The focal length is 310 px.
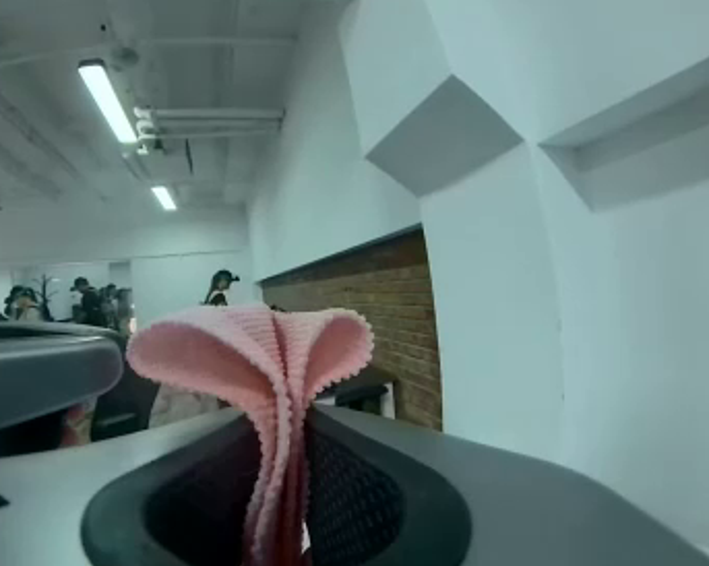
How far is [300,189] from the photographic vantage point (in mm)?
2269

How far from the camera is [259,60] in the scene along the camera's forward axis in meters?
2.15

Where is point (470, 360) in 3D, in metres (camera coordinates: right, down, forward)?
(0.313, 0.209, 0.838)

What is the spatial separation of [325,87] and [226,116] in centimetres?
119.5

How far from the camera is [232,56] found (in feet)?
6.62

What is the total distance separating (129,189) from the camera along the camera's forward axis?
4.01 meters

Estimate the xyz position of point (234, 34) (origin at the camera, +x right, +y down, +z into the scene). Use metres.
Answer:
(-0.833, -1.850, 1.784)

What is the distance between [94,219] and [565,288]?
219.61 inches

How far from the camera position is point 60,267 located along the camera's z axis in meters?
3.64

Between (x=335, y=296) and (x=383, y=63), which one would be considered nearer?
(x=383, y=63)

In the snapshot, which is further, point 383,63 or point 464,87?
point 383,63

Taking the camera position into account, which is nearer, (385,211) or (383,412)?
(385,211)

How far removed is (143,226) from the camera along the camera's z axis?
4.14 m

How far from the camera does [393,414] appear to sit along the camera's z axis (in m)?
1.60

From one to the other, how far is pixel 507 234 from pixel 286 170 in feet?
7.58

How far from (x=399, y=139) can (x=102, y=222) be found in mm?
5113

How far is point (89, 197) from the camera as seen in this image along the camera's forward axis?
12.358 feet

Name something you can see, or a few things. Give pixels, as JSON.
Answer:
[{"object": "pink cloth", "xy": [265, 401]}]
